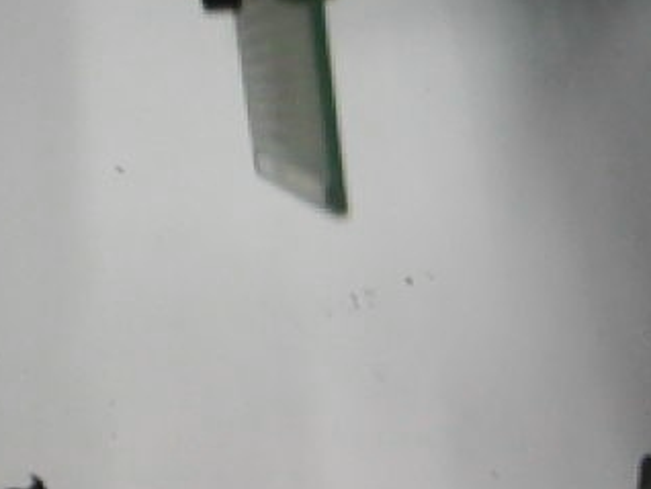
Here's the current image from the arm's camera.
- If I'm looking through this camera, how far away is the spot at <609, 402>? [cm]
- Approximately 27.6 cm.
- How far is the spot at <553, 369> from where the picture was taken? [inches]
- Approximately 11.0 in.
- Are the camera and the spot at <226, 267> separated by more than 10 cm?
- Yes.
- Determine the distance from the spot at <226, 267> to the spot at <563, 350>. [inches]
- Approximately 4.0 in.
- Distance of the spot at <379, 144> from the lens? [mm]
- Approximately 314 mm.
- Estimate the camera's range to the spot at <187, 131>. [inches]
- Approximately 12.5 in.
